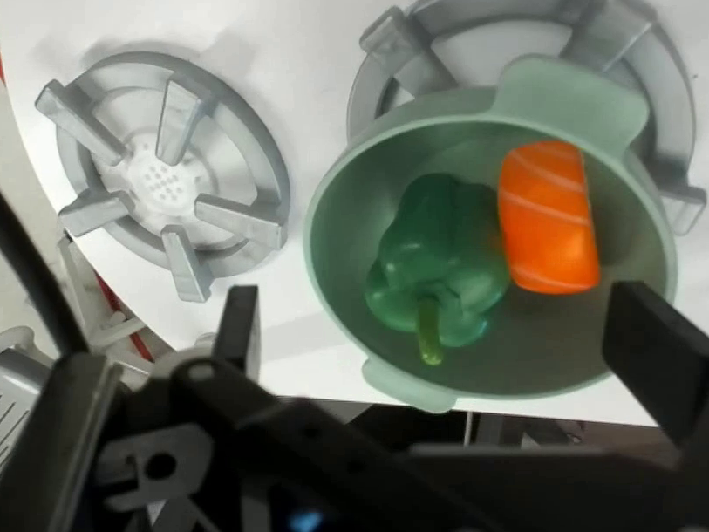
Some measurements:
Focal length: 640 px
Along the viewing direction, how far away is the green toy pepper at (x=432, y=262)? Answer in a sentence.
From where the picture was taken, the green toy pepper at (x=432, y=262) is about 20.6 centimetres away.
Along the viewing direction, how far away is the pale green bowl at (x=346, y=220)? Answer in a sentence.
From where the picture was taken, the pale green bowl at (x=346, y=220) is about 24.2 centimetres away.
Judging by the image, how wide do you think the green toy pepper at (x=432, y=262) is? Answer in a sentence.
For the green toy pepper at (x=432, y=262), the width is 4.5 centimetres.
